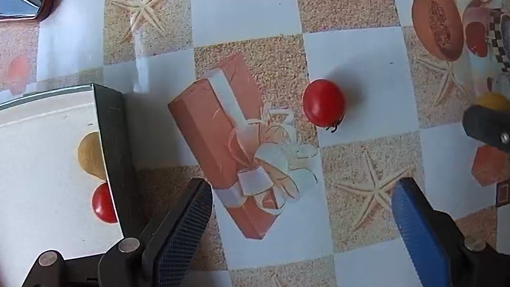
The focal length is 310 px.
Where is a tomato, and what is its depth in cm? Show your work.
Pixel: (324, 102)
Opposite edges: (315, 126), (332, 81)
Apparent size = √((332 - 315)² + (126 - 81)²) = 48 px
Real size ≈ 2.4 cm
Distance = focal length · real size / apparent size = 310 · 2.4 / 48 = 15.5 cm
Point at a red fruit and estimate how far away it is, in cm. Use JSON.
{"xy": [104, 203], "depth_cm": 13.0}
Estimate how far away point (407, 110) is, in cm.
17.1
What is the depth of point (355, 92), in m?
0.169
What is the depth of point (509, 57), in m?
0.183
